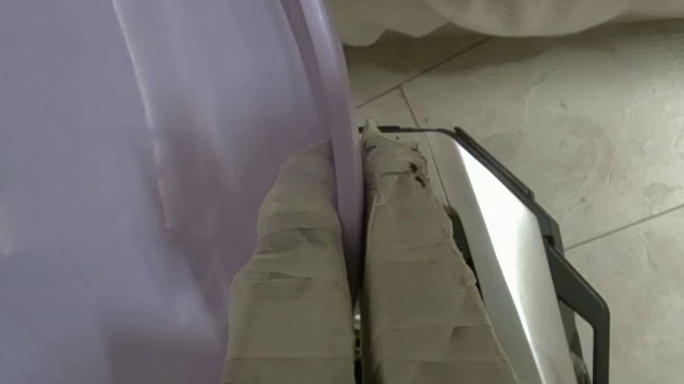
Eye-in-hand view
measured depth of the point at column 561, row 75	1003mm
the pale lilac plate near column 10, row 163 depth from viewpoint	182mm
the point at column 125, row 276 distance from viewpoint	180mm
